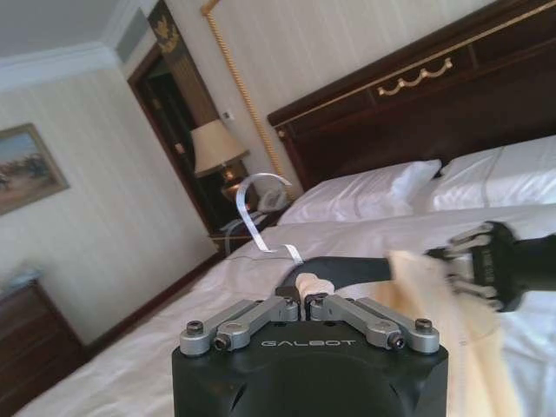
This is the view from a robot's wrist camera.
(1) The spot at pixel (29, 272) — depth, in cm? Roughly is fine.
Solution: 244 cm, roughly.
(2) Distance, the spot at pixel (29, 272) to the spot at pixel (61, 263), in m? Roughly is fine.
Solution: Straight line: 0.55 m.
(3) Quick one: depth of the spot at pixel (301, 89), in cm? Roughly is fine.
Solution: It's roughly 206 cm from the lens.
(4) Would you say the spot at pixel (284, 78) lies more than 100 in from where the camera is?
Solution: Nope.
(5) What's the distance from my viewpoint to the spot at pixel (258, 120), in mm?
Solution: The camera is 2440 mm from the spot at pixel (258, 120).
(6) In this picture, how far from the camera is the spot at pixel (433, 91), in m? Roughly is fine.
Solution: About 1.53 m.
